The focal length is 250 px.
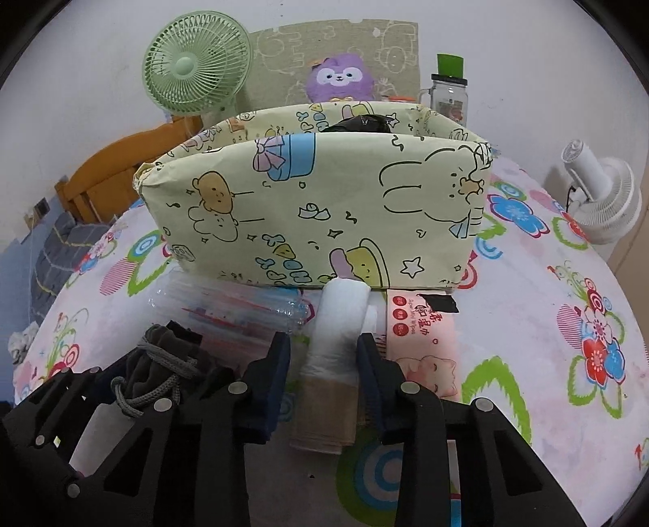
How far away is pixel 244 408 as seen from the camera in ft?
0.231

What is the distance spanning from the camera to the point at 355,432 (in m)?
0.098

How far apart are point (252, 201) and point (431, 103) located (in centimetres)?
45.3

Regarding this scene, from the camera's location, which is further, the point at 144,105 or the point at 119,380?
the point at 144,105

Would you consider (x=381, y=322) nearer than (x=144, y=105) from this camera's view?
Yes

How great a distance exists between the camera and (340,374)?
4.41 inches

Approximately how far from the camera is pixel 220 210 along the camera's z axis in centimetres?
11.9

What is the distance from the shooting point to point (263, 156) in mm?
97

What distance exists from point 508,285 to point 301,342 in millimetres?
151

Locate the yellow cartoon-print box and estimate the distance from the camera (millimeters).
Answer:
[325,215], 117 millimeters

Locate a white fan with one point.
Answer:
[600,199]

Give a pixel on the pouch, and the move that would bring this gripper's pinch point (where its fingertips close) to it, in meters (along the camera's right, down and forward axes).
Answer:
[162, 365], offset (-0.080, 0.007, -0.029)

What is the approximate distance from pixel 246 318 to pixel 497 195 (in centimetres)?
30.2

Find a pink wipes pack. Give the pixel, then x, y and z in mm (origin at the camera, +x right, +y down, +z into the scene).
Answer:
(418, 337), at (50, 31, 122)

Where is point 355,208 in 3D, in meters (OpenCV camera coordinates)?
(0.016, -0.032, 0.113)

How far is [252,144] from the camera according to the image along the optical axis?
0.094 m

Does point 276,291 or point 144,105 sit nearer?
point 276,291

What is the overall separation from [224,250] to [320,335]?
0.075 meters

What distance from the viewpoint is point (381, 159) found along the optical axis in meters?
0.093

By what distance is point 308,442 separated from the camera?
95mm

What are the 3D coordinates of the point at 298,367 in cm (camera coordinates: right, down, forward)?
(-1.3, 4.8, 12.7)
